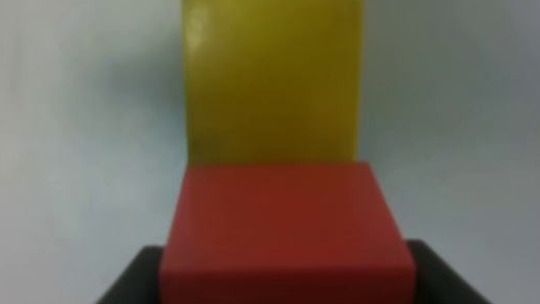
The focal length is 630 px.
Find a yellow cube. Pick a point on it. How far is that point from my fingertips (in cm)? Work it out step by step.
Where the fingertips would meet: pixel (268, 278), depth ≈ 12.0 cm
Yellow cube: pixel (273, 74), depth ≈ 14.4 cm
Forward = object depth - fingertip depth = 14.4 - 12.0 = 2.4 cm
Right of the fingertips ≈ 0.2 cm
Down from the fingertips ≈ -4.1 cm
Distance = sqrt(forward^2 + right^2 + down^2) = sqrt(2.4^2 + 0.2^2 + (-4.1)^2) = 4.8 cm
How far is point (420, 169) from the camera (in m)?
0.189
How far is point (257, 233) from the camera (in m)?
0.124
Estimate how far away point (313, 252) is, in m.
0.119
